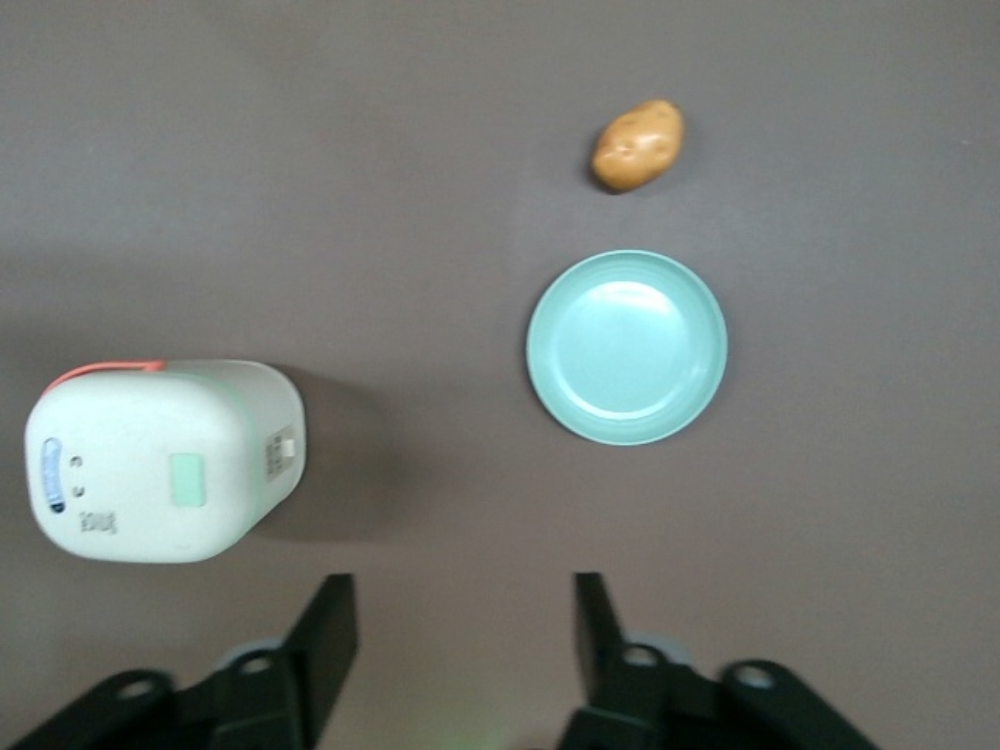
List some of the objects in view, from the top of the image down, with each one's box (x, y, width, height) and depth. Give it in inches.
1. brown potato: [592, 100, 92, 92]; 21.8 in
2. turquoise plate: [527, 250, 200, 195]; 24.5 in
3. white plastic appliance: [25, 359, 281, 203]; 18.9 in

